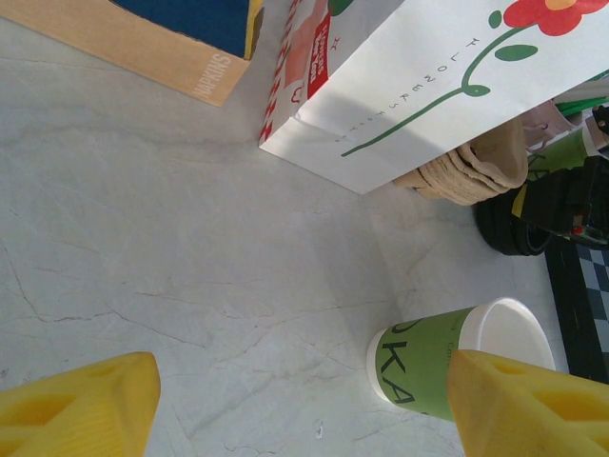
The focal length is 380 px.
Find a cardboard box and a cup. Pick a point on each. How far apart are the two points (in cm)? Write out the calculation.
Cardboard box: at (385, 85), depth ≈ 22.7 cm
Cup: at (409, 356), depth ≈ 26.2 cm
Offset across the image ≈ 17.9 cm
Depth offset = 26.2 − 22.7 = 3.5 cm
Straight-line distance = √(offset across the image² + depth offset²) = √(17.9² + 3.5²) = 18.2 cm
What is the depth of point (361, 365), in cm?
30.1
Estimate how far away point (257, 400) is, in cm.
24.8
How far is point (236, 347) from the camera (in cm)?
25.0
